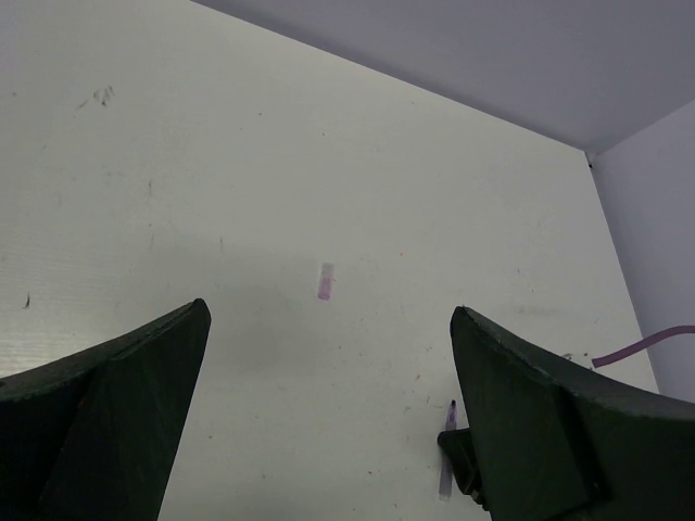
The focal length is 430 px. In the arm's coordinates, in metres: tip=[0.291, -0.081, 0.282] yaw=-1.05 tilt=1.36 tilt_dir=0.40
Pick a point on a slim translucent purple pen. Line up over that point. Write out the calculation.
Slim translucent purple pen: pixel (445, 477)
Where the gripper would land: (188, 400)
Error right in the image ~ 0.280 m
Error up in the image ~ -0.059 m
Image right, in the arm's axes = (cos(yaw), sin(yaw)) = (cos(-1.05), sin(-1.05)) = (0.498, -0.867)
Image up, in the arm's axes = (-sin(yaw), cos(yaw)) = (0.867, 0.498)
Move = error right * image right + error up * image up = 0.280 * (0.498, -0.867) + (-0.059) * (0.867, 0.498) = (0.088, -0.272) m
New position = tip + move = (0.291, -0.081) + (0.088, -0.272) = (0.379, -0.353) m
Length of the move = sqrt(0.088**2 + (-0.272)**2) = 0.286 m
Lined up before moving (within 0.02 m)? 0.286 >= 0.02, so no
